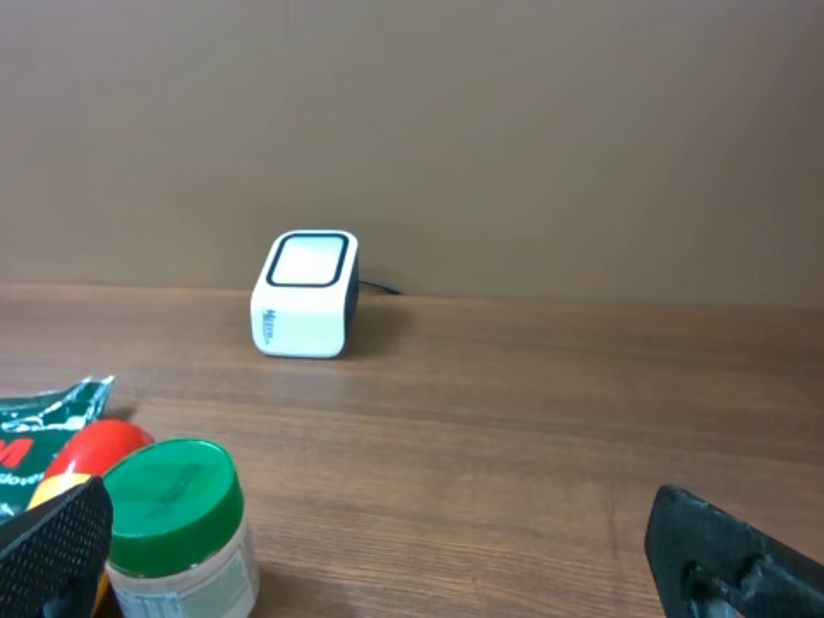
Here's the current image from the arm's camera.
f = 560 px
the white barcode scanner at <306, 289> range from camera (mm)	515
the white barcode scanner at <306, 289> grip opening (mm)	96
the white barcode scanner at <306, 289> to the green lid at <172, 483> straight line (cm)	29.8
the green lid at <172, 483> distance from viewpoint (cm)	23.2
